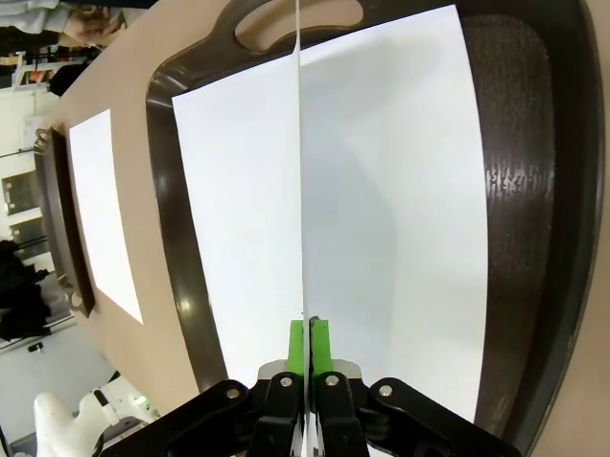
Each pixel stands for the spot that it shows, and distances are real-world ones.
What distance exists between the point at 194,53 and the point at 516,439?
31.6 centimetres

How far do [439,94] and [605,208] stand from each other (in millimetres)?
90

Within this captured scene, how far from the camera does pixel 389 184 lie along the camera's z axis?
167 millimetres

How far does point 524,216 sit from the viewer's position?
12.9cm

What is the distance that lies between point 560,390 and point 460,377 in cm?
5.9

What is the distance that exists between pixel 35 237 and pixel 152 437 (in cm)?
462.3

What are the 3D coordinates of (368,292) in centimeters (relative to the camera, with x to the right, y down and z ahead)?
(3.6, 3.6, 19.0)

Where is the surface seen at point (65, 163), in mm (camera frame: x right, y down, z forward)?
(-448, -126, 533)

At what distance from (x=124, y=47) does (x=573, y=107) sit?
1.342 feet

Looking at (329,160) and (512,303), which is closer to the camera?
(512,303)

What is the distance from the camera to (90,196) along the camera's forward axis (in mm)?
474

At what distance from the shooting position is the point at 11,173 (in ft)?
9.773

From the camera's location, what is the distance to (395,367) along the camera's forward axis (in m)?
0.190

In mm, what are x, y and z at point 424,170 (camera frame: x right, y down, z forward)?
(55, -27, 153)

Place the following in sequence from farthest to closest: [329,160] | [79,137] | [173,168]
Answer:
[79,137], [173,168], [329,160]

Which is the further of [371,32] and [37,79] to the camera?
[37,79]

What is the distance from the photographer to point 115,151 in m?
0.374

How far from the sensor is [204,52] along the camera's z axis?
205 millimetres

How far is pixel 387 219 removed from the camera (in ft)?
0.565

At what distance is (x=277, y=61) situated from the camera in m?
0.188

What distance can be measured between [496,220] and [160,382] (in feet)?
1.740

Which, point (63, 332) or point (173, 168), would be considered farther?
point (63, 332)

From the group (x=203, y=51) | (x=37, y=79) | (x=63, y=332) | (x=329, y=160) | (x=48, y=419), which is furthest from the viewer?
(x=63, y=332)
